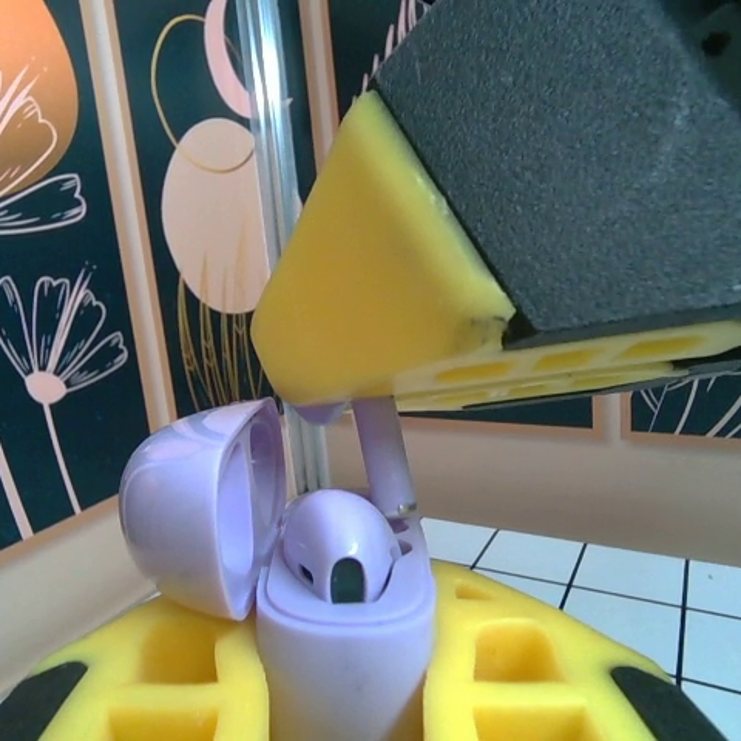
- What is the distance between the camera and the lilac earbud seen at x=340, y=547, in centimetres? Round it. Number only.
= 6
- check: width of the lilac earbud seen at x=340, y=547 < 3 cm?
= Yep.
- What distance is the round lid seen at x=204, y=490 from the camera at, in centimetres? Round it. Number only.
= 6
